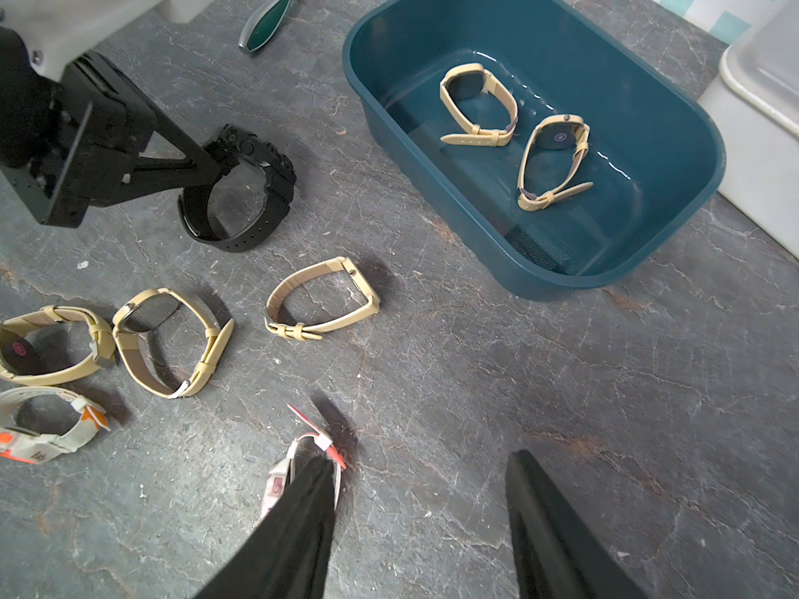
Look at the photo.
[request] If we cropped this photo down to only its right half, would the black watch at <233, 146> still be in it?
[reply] no
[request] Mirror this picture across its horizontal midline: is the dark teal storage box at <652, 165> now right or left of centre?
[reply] right
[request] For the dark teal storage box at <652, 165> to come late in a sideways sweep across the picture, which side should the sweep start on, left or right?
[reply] left
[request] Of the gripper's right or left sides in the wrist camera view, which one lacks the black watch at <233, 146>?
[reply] right
